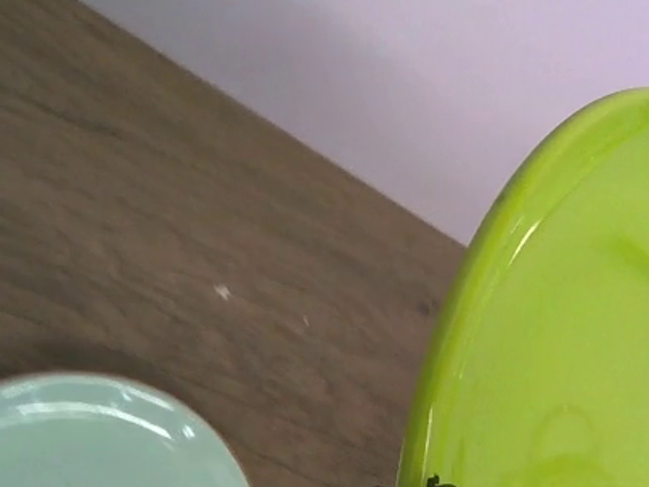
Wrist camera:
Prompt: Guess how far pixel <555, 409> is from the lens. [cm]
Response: Approximately 13.0 cm

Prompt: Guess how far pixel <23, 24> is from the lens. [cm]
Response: Approximately 44.1 cm

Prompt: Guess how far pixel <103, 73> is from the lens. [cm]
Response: Approximately 45.6 cm

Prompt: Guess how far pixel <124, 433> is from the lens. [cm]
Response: Approximately 33.9 cm

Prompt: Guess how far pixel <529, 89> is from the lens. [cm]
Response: Approximately 45.1 cm

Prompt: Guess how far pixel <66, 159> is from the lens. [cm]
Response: Approximately 41.0 cm

